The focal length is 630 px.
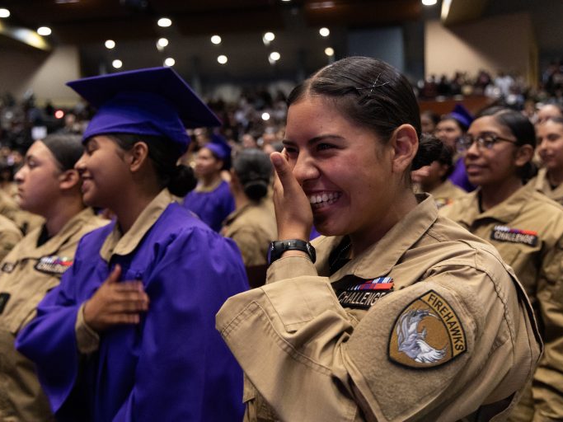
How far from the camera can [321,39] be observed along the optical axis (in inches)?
847

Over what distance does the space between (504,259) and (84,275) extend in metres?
1.77

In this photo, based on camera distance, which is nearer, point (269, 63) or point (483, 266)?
point (483, 266)

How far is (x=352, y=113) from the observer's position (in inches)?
54.3

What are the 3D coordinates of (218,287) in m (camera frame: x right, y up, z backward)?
(-0.20, -0.24, -1.98)

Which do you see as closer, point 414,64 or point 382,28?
point 382,28

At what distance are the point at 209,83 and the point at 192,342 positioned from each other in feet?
83.1

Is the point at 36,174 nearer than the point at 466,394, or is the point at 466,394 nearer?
the point at 466,394

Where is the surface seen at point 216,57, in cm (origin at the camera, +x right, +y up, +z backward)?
(-246, 581, -2360)

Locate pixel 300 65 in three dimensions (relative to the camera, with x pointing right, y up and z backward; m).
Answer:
(0.72, 5.52, -23.77)

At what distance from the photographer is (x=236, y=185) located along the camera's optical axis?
5291mm

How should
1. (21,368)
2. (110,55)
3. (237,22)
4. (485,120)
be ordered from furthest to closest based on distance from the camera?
1. (110,55)
2. (237,22)
3. (485,120)
4. (21,368)

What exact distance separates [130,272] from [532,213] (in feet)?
6.21

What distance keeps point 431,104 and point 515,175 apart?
1356cm

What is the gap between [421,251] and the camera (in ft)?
4.58

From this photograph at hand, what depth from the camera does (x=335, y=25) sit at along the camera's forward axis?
1938cm

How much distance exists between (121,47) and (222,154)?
54.9ft

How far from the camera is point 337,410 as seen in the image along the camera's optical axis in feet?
3.73

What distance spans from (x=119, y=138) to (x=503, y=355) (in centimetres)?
152

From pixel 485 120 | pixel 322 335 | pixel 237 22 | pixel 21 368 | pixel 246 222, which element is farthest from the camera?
pixel 237 22

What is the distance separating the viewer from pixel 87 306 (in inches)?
80.2

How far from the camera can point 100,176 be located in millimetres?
2206

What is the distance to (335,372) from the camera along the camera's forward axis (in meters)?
1.15
